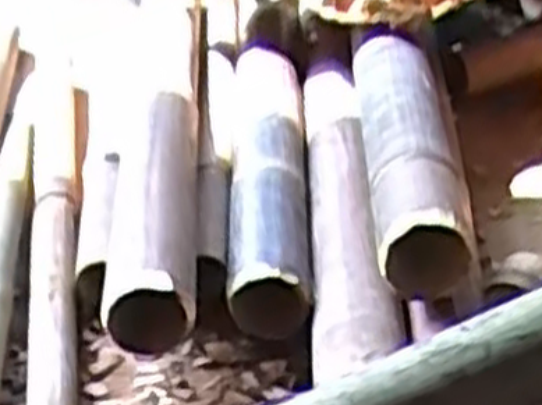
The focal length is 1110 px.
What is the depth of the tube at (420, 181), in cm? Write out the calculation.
Opposite edges: (395, 32), (432, 299)
Physical size ~ 22.4 cm
Apparent size = sqrt((432 - 395)**2 + (299 - 32)**2) = 270 px
Distance = focal length * physical size / apparent size = 1110 * 22.4 / 270 = 92.1 cm
